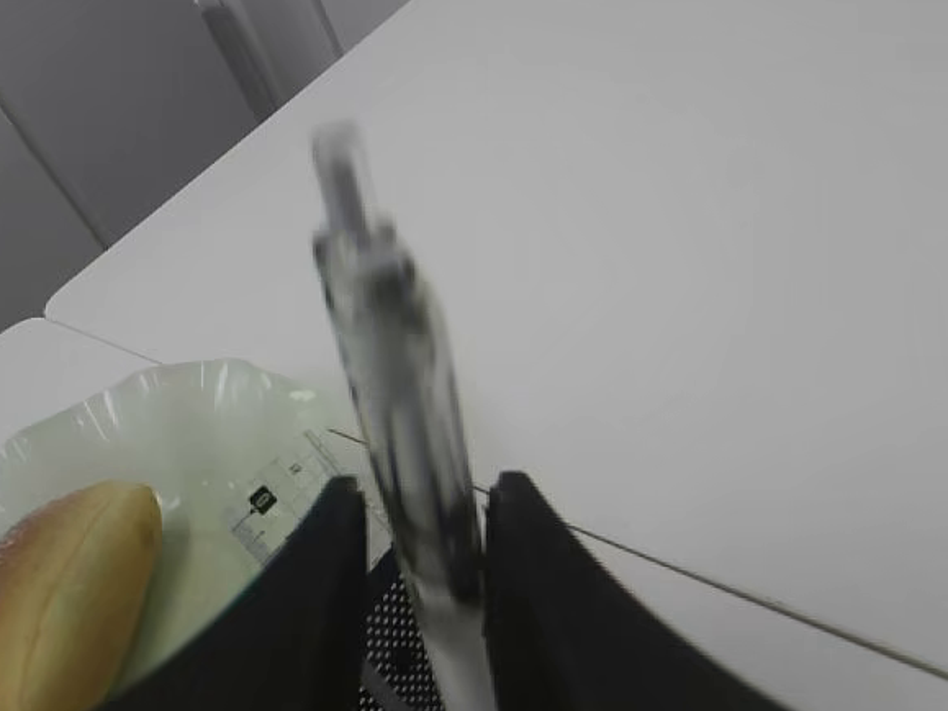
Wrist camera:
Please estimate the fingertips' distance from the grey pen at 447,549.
Roughly 0.4 inches.

